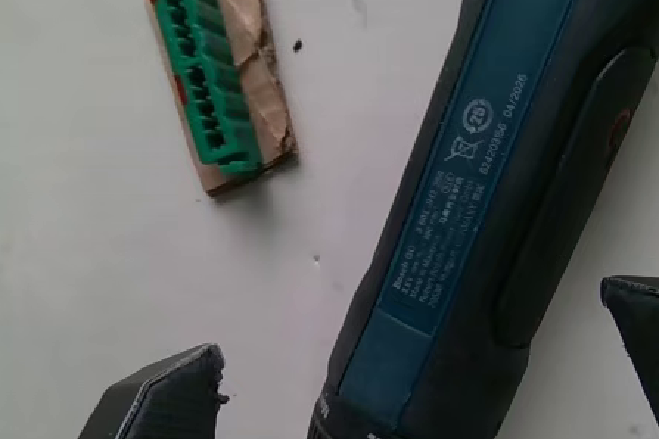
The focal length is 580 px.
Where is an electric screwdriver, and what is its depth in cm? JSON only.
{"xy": [565, 30], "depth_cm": 9.5}
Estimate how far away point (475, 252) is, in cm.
10.3
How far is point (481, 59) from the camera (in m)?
0.100
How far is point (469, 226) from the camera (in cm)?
10.3
